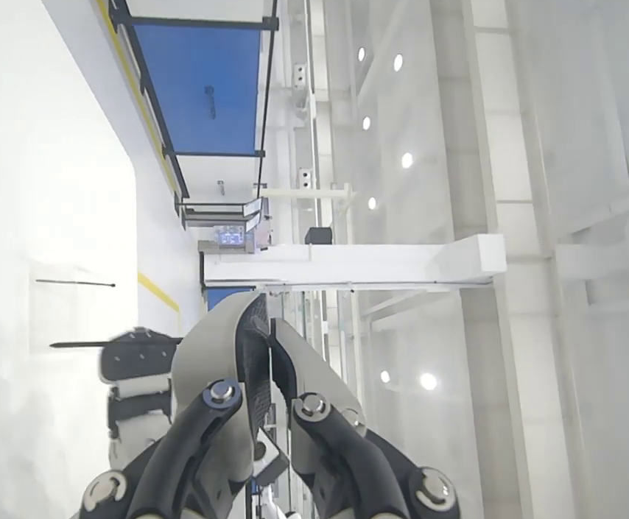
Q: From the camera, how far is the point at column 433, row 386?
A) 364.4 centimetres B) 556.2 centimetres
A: A)
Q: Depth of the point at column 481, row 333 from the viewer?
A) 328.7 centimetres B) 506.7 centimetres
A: A)
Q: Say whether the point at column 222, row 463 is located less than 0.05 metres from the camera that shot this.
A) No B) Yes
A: A)
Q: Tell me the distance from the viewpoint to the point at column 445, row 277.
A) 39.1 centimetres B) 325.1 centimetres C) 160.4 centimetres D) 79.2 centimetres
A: B)
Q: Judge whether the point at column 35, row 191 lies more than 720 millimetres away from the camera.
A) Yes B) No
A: B)
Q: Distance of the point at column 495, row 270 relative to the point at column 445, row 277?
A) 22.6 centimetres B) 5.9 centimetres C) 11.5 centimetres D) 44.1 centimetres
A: D)
